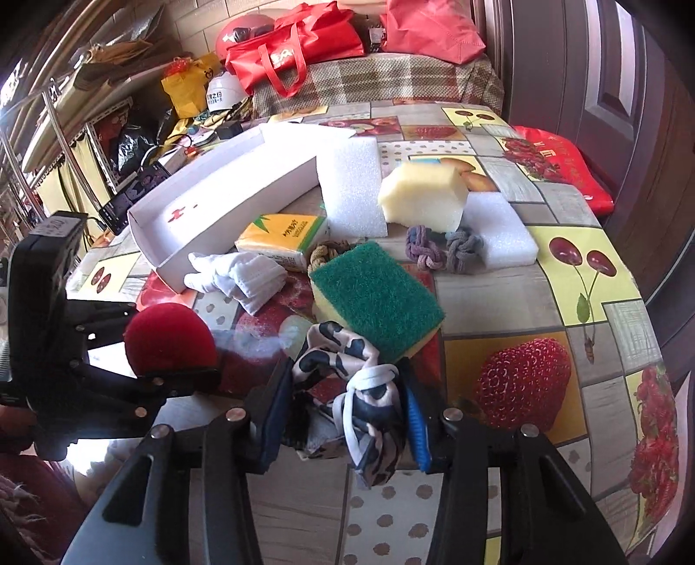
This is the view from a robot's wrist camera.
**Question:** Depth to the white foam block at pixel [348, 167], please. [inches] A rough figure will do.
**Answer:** It's about 8 in away.

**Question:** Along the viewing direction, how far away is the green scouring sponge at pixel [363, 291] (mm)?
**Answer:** Roughly 124 mm.

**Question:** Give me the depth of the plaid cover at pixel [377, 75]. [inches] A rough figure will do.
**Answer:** The plaid cover at pixel [377, 75] sits about 21 in away.

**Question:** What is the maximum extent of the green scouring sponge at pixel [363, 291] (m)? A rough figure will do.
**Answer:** Somewhere around 0.06 m.

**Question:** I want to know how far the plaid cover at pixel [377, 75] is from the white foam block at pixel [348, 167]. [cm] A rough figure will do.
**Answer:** approx 61 cm

